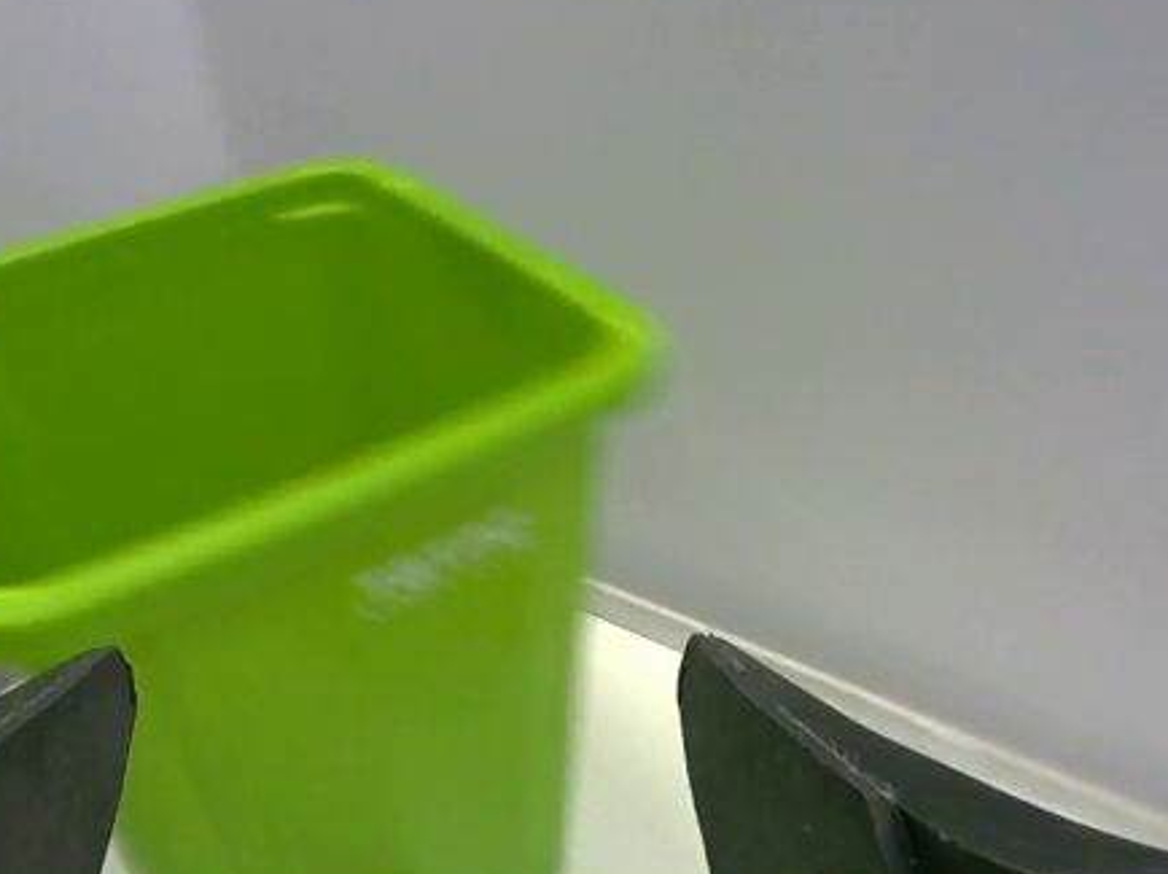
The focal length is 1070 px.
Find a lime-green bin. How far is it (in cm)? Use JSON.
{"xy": [259, 434], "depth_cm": 65.5}
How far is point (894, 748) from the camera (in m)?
0.101
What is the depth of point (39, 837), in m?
0.117
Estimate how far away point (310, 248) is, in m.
0.604
